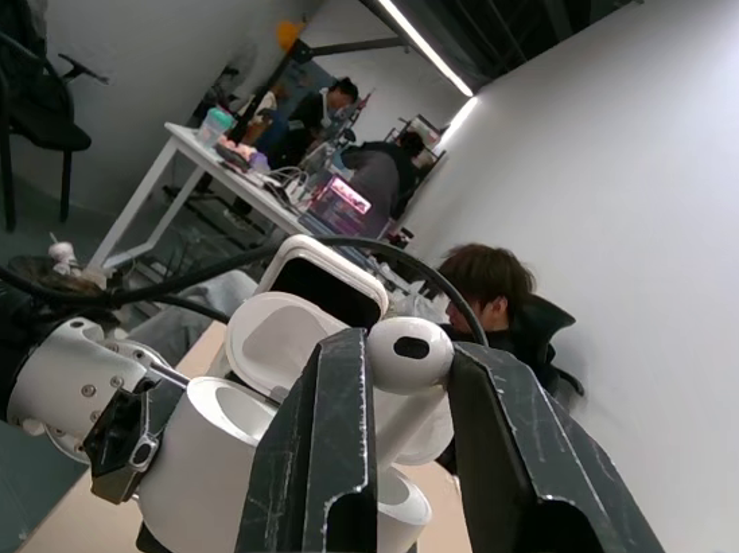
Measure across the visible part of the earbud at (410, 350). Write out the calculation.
True size ≈ 1.4 cm
Opposite edges: (410, 318), (410, 393)
Size in pixels = 393 - 318 = 75 px
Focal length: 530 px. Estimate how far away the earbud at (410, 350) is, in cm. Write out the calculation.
Depth = focal length * true size / size in pixels = 530 * 1.4 / 75 = 9.9 cm
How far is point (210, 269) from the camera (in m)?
0.232
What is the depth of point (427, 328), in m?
0.101
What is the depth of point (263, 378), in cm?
16.7
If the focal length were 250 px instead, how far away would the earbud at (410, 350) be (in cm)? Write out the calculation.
Depth = focal length * true size / size in pixels = 250 * 1.4 / 75 = 4.7 cm
